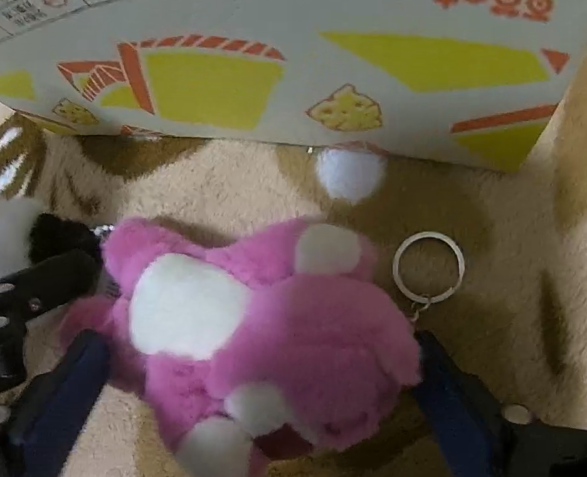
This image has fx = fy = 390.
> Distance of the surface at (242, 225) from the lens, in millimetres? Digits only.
148
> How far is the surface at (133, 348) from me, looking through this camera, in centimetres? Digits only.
10.3
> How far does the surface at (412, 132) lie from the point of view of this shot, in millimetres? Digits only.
115
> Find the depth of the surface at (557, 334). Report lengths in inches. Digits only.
4.2
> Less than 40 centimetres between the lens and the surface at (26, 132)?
Yes.
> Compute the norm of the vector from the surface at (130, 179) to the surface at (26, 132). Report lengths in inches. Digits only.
4.4
